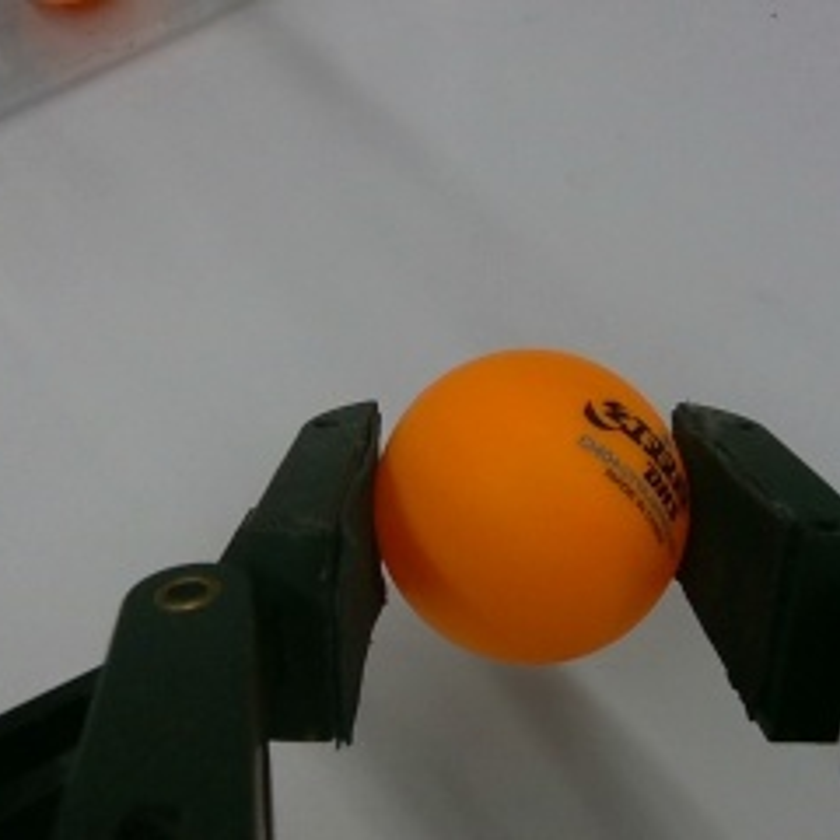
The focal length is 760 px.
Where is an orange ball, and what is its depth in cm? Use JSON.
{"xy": [530, 495], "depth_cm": 7.1}
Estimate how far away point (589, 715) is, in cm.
13.7
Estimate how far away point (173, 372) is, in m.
0.166
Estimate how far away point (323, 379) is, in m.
0.166
